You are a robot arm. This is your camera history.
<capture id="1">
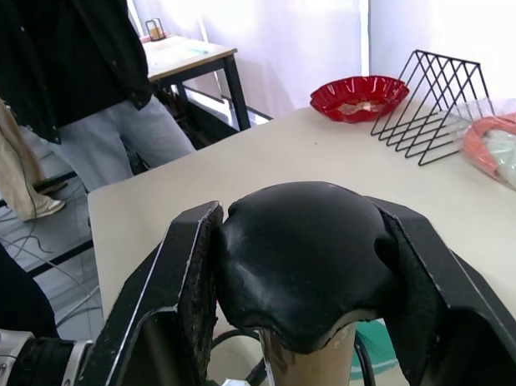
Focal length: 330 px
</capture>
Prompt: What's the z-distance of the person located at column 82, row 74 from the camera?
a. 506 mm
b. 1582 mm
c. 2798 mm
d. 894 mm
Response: d.

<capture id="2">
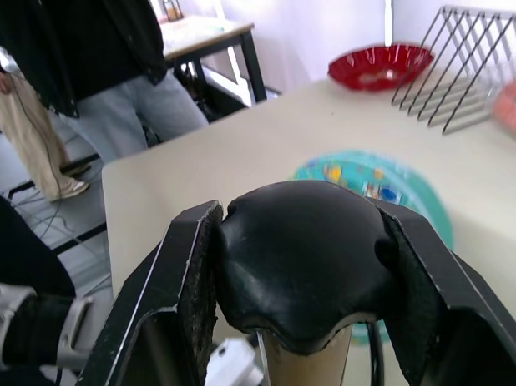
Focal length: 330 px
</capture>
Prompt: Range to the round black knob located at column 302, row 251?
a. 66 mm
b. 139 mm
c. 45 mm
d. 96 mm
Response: a.

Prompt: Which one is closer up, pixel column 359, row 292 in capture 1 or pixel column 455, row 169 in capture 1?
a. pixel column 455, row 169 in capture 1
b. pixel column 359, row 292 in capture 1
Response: b.

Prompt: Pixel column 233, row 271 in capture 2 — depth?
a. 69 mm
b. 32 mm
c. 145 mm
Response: a.

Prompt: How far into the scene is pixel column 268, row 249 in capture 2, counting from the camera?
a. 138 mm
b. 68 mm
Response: b.

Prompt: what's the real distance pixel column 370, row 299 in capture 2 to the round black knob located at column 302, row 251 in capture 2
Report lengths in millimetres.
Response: 16 mm

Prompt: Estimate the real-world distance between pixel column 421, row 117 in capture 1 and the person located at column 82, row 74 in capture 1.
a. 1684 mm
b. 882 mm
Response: b.

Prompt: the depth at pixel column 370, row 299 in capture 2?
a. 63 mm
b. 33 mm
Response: a.

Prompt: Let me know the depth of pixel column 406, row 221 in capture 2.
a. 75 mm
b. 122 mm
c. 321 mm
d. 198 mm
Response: a.

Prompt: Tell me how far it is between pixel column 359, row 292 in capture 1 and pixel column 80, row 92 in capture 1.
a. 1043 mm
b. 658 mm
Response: a.

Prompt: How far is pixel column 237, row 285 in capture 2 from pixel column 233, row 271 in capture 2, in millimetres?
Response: 3 mm

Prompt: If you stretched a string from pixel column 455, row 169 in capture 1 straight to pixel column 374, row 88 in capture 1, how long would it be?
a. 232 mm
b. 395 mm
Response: b.

